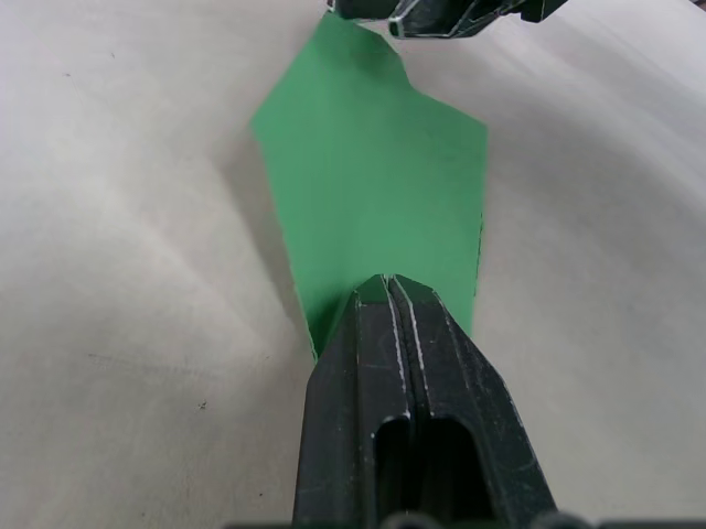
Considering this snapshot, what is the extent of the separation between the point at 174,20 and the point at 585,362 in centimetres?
15.9

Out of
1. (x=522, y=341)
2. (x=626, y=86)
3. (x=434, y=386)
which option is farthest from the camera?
(x=626, y=86)

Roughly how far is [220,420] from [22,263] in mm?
49

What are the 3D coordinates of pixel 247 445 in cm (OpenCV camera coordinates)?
(-1.9, 3.3, 7.8)

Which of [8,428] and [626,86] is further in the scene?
[626,86]

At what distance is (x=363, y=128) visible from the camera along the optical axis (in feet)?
0.41

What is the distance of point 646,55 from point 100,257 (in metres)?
0.34

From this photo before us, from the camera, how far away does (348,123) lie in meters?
0.12

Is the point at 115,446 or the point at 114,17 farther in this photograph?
the point at 114,17

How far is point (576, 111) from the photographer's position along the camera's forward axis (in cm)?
19.9

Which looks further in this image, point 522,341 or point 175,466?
point 522,341

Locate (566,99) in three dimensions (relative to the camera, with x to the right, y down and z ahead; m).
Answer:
(0.100, -0.077, 0.203)

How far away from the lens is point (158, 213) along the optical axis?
0.321ft

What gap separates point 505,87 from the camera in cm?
18.7

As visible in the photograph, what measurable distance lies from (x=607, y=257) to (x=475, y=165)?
0.05 metres

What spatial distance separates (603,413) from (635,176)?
11.9cm

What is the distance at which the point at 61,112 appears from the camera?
105 mm

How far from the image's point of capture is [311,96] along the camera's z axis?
0.420ft

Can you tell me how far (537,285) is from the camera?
0.12m

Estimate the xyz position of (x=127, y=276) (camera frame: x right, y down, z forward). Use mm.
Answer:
(-46, 3, 88)

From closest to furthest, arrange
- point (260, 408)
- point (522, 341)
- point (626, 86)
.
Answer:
point (260, 408) < point (522, 341) < point (626, 86)

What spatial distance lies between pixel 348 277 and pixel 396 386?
4.2cm

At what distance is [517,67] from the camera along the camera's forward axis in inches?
8.05
